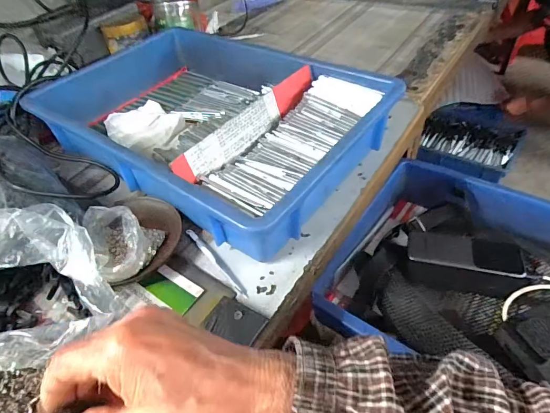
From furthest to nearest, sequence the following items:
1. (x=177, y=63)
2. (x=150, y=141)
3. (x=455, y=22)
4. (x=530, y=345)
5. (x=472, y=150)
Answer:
(x=472, y=150)
(x=455, y=22)
(x=177, y=63)
(x=150, y=141)
(x=530, y=345)

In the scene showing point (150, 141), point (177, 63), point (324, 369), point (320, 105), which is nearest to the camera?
point (324, 369)

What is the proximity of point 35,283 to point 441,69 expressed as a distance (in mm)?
659

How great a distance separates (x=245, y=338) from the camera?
1.017 feet

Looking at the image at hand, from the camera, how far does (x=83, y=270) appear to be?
1.092 feet

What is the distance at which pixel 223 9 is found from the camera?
88.0cm

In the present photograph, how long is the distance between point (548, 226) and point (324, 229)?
0.302 m

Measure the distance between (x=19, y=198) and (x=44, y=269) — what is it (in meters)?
0.076

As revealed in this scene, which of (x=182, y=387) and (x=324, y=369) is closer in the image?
(x=182, y=387)

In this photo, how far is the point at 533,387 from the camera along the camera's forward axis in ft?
0.731

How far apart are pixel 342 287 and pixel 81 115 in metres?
0.446

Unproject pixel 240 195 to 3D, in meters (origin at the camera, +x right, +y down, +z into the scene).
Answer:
(-0.035, -0.011, 0.376)

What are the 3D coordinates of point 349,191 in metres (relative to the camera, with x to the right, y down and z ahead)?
(0.086, -0.017, 0.433)

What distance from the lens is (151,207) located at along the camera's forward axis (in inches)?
16.19

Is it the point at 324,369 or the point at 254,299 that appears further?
the point at 254,299

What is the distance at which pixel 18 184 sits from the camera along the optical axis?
1.235 ft

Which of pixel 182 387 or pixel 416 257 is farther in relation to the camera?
pixel 416 257

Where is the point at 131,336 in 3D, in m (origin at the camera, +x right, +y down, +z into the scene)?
(-0.070, 0.064, 0.183)

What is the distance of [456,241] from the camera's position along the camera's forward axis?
469 millimetres

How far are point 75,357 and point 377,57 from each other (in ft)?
2.206

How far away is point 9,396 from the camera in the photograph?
282 mm

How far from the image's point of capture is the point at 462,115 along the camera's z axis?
148.8cm

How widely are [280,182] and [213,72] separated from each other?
13.56 inches
